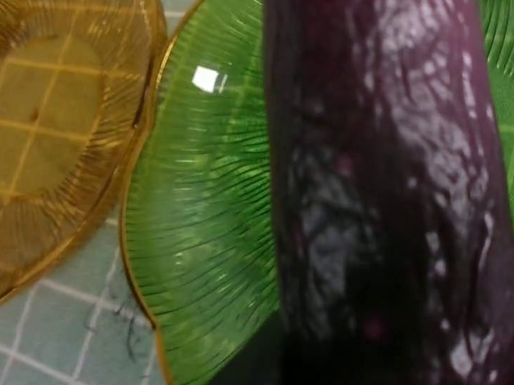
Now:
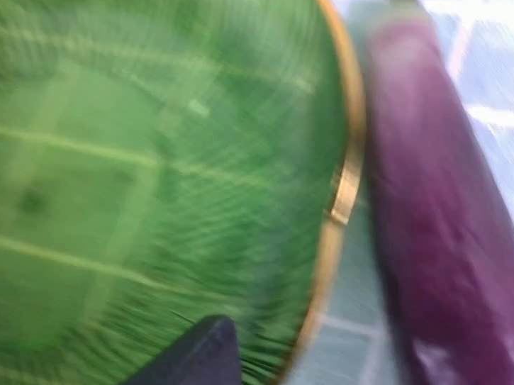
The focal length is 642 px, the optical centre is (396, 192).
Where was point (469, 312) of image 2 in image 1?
out of view
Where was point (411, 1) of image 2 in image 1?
out of view
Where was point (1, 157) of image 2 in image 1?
hidden
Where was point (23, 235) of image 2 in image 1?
hidden
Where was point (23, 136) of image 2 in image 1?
hidden
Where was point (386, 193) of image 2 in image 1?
out of view
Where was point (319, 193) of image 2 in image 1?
out of view
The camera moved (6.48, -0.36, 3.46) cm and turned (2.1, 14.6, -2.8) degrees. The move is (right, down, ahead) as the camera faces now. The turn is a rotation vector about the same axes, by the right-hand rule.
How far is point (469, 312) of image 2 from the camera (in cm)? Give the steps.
In image 1: out of view, so can't triangulate
Depth ≈ 15.4 cm
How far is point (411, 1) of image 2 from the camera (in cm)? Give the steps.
In image 1: out of view, so can't triangulate
Depth ≈ 22.4 cm
